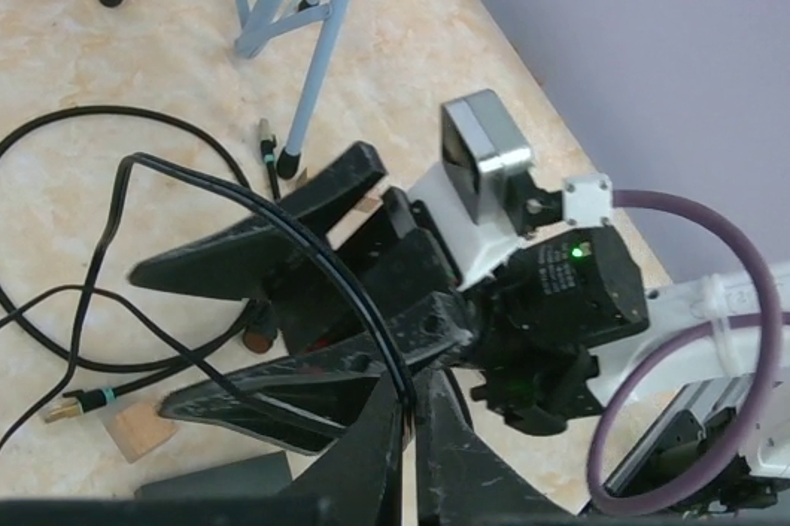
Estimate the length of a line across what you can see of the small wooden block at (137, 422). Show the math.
Actual size ≈ 3.1 cm
Opposite edges: (128, 408), (154, 448)
Apparent size = √((154 − 128)² + (448 − 408)²) = 48 px
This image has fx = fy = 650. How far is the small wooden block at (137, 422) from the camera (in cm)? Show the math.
Depth = focal length × actual size / apparent size = 650 × 3.1 / 48 = 42.0 cm
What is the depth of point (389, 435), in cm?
10.7
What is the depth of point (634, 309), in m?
0.324
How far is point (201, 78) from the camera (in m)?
0.583
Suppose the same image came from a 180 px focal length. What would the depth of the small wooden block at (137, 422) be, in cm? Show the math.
Depth = focal length × actual size / apparent size = 180 × 3.1 / 48 = 11.6 cm
